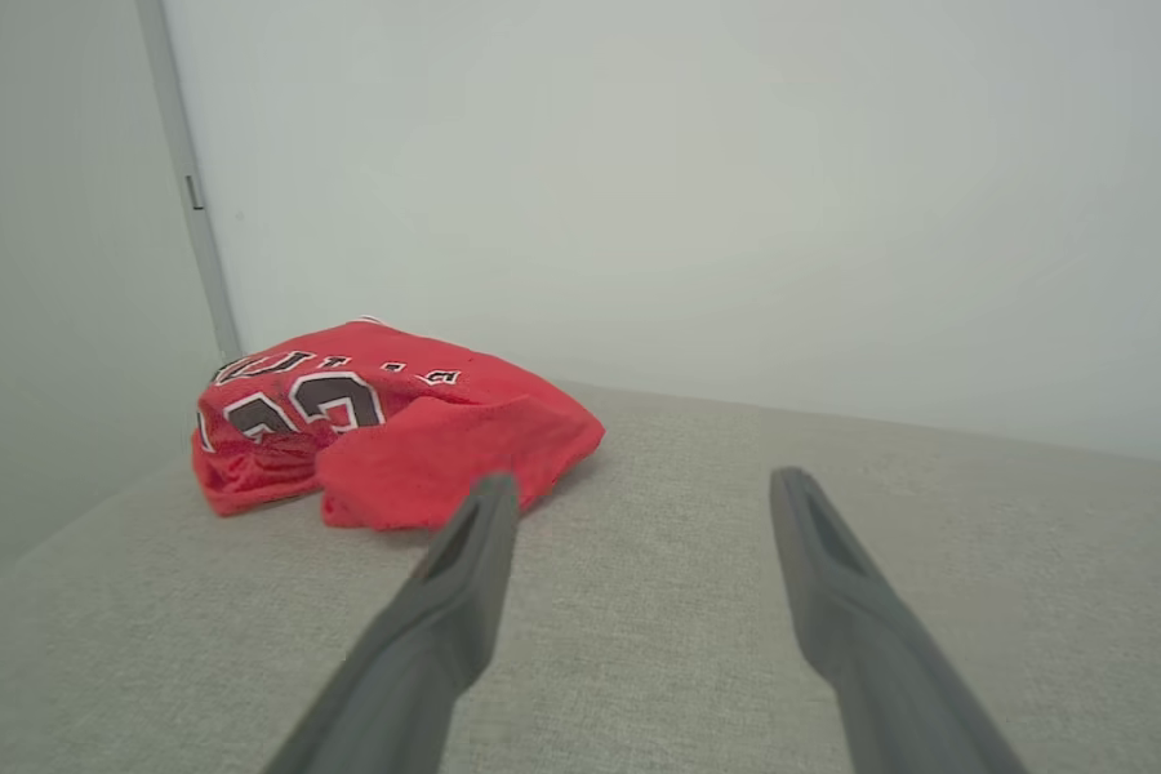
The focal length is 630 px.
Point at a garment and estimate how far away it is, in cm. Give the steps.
Position in the image: (374, 414)
Edges: (198, 411), (601, 437)
Apparent size = √((601 − 198)² + (437 − 411)²) = 404 px
Actual size ≈ 21.6 cm
Distance from the camera = focal length × actual size / apparent size = 630 × 21.6 / 404 = 33.7 cm
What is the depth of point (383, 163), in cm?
65.6
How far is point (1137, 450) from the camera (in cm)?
67.9
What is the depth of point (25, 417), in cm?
54.7
